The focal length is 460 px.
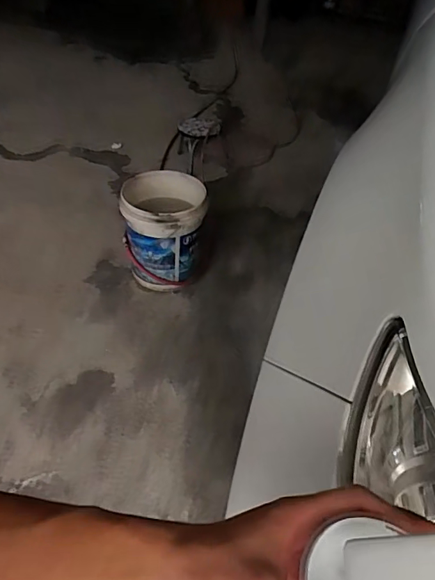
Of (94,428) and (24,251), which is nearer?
(94,428)

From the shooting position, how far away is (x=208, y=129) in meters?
2.218

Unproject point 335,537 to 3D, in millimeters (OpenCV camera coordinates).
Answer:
(69, 145, 269)

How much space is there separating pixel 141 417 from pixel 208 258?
2.546 feet

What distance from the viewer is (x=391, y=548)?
0.226m

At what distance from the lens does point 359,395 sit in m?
0.389

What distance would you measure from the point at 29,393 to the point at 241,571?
1.276m

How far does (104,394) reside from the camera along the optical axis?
1.415m

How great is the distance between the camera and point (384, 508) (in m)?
0.267

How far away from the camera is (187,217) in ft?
5.054

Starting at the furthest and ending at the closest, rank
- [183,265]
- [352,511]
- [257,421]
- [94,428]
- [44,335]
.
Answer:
[183,265]
[44,335]
[94,428]
[257,421]
[352,511]

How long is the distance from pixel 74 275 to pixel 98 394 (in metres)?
0.546

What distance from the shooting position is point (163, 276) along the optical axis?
170.9cm

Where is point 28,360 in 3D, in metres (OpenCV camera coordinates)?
(-0.602, 0.223, 1.461)

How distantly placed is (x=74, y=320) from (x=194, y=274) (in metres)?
0.491

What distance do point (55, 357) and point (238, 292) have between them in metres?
0.714

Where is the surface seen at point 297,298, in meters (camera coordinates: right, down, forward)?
(0.096, 0.010, 0.550)

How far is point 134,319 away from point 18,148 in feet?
5.092

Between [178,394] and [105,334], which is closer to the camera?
[178,394]

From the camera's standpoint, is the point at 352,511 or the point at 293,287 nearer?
the point at 352,511

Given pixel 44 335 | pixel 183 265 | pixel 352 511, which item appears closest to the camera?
pixel 352 511

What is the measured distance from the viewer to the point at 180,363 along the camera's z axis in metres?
1.571

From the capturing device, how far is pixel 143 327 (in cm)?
168.7
